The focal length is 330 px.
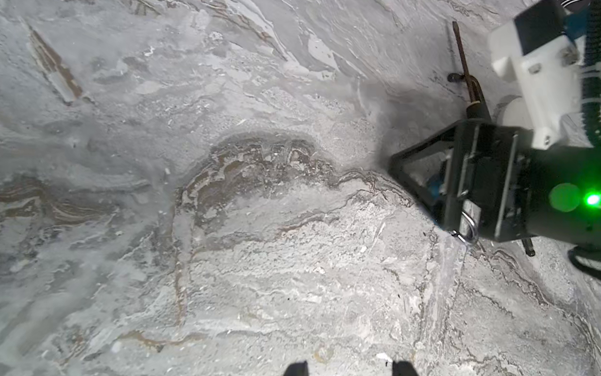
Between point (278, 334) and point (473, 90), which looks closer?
point (278, 334)

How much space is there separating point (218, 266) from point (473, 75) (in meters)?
0.338

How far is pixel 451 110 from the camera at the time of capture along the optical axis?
333mm

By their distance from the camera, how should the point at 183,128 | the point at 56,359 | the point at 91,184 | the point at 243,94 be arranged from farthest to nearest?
the point at 243,94 → the point at 183,128 → the point at 91,184 → the point at 56,359

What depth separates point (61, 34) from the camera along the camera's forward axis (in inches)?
9.28

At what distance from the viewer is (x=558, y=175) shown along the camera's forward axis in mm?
171

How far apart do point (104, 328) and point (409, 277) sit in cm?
21.1

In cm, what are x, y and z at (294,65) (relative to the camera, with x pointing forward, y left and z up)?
(28.5, 0.2, 9.7)

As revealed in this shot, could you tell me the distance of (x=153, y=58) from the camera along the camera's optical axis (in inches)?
9.82

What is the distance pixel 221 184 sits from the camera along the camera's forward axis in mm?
240

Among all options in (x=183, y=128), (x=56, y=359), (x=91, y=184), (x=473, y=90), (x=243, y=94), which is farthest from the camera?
(x=473, y=90)

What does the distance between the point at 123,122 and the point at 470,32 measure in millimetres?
382

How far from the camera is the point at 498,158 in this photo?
181 millimetres

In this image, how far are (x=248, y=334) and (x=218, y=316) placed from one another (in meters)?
0.022

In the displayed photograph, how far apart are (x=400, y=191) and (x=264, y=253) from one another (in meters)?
0.132

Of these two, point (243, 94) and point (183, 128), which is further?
point (243, 94)

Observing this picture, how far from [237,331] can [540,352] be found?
11.56 inches

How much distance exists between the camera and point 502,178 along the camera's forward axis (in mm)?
178

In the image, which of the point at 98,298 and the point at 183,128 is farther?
the point at 183,128

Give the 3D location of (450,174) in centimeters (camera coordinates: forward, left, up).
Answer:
(19.3, -9.5, 0.8)

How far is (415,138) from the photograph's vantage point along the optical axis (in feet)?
1.005

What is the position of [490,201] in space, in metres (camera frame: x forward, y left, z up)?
(0.184, -0.117, -0.008)

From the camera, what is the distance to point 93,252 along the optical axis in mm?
208
